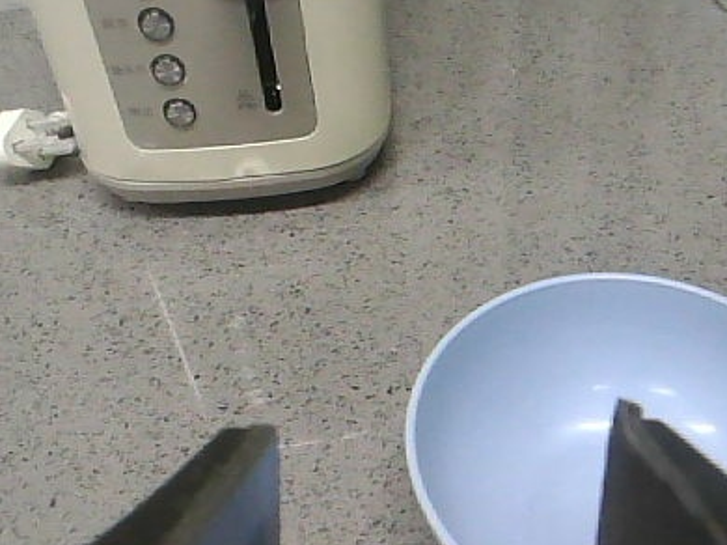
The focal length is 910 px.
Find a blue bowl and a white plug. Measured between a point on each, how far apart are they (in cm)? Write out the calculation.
Blue bowl: at (517, 389), depth ≈ 32.5 cm
White plug: at (25, 140), depth ≈ 45.6 cm
Difference in the image plane ≈ 25.5 cm
Depth difference = 45.6 - 32.5 = 13.1 cm
Straight-line distance = √(difference in the image plane² + depth difference²) = √(25.5² + 13.1²) = 28.7 cm
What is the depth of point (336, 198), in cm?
45.0
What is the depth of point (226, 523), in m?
0.09
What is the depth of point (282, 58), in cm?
38.5
